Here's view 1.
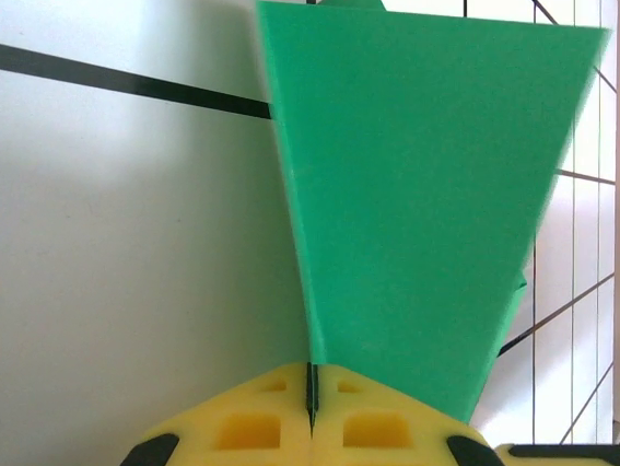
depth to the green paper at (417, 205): 4.1 inches
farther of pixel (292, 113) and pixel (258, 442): Pixel (292, 113)
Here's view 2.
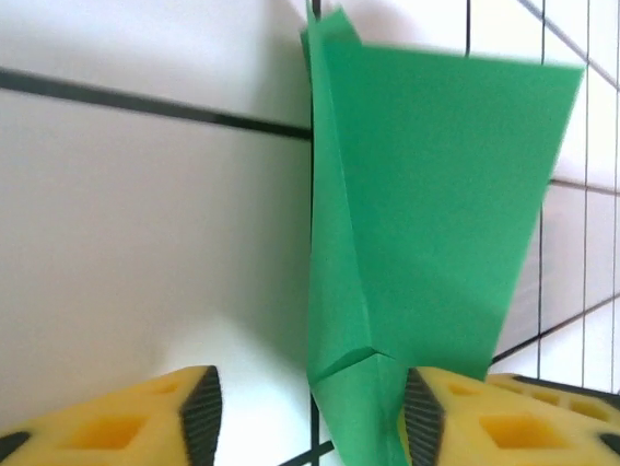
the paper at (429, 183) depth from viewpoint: 4.9 inches
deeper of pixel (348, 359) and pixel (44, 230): Pixel (348, 359)
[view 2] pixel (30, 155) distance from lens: 3.3 inches
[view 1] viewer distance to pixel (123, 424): 3.2 inches
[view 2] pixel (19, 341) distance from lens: 3.2 inches
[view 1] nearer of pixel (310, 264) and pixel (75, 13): Pixel (75, 13)
